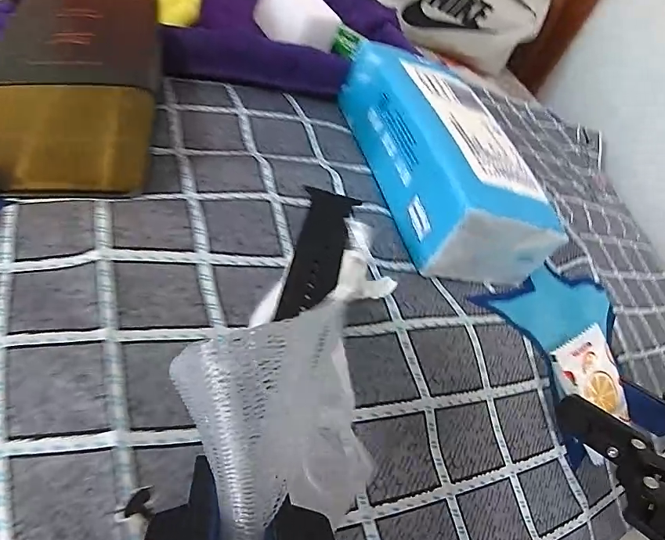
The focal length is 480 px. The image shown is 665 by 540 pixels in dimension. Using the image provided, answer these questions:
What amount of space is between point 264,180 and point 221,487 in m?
0.18

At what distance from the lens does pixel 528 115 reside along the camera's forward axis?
21.80 inches

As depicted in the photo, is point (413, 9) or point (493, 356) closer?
point (493, 356)

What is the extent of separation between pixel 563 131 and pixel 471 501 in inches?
21.36

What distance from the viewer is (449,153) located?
24.0cm

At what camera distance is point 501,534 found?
7.10 inches

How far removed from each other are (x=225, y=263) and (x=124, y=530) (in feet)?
0.39

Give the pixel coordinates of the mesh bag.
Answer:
(275, 424)

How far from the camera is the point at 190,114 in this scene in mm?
264

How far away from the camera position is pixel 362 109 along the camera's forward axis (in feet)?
1.00

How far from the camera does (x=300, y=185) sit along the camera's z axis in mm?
260

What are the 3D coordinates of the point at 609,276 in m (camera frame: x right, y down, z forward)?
(0.249, -0.004, 0.380)

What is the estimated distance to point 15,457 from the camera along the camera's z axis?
119 millimetres

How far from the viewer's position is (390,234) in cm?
26.9

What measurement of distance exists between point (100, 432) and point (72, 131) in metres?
0.12

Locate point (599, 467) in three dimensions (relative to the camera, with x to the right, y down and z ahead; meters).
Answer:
(0.160, 0.102, 0.230)

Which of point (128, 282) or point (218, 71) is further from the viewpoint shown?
point (218, 71)

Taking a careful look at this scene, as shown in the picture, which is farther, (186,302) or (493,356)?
(493,356)
